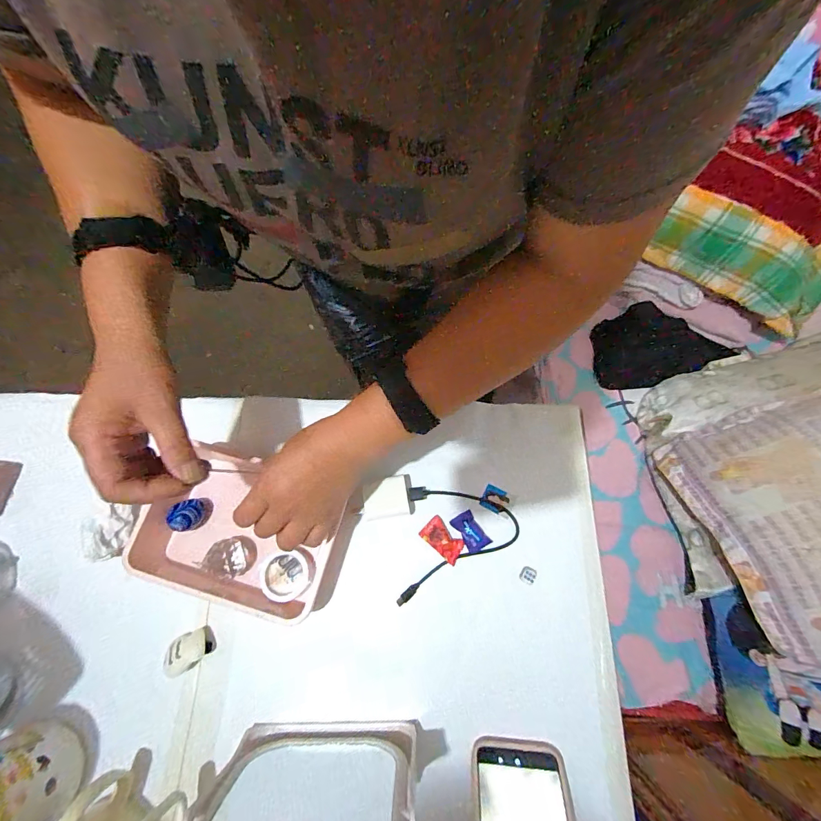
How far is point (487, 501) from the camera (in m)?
0.427
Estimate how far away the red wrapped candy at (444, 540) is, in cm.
42.9
